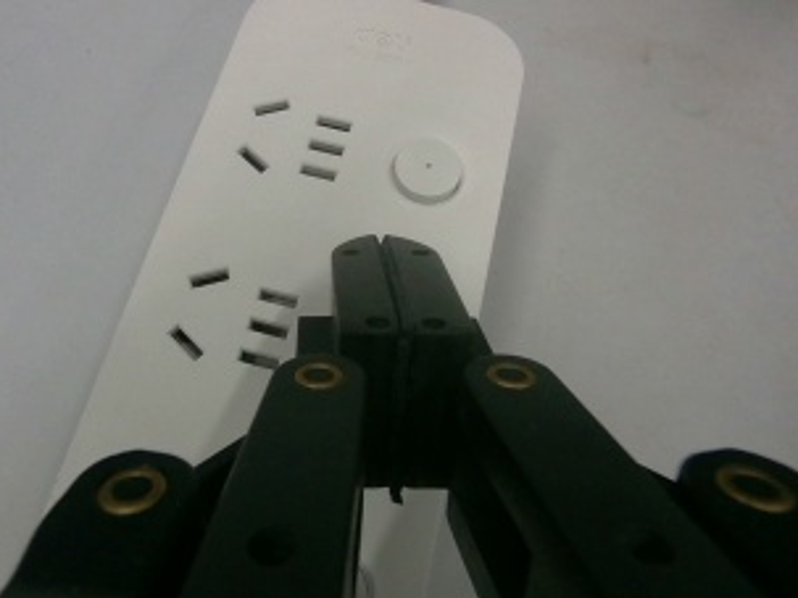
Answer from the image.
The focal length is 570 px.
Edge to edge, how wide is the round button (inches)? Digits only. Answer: 0.6
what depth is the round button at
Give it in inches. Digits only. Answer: 4.8
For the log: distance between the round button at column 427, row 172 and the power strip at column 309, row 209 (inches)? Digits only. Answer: 1.0
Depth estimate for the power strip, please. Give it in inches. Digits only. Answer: 4.7
